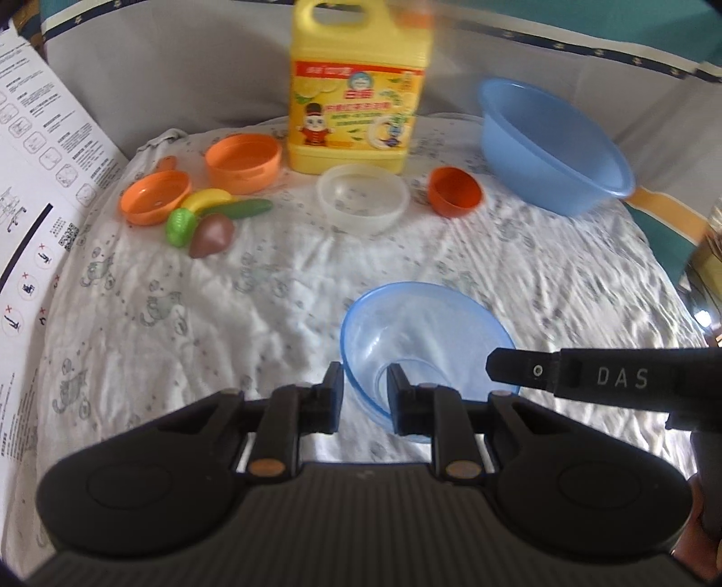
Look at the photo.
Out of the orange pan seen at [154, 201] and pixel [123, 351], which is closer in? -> pixel [123, 351]
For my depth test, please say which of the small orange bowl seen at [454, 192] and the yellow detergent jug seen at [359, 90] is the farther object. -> small orange bowl
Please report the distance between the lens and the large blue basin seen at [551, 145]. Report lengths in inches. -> 20
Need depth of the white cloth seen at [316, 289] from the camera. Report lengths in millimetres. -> 292
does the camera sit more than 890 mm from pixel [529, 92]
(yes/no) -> No
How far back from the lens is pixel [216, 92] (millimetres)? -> 421
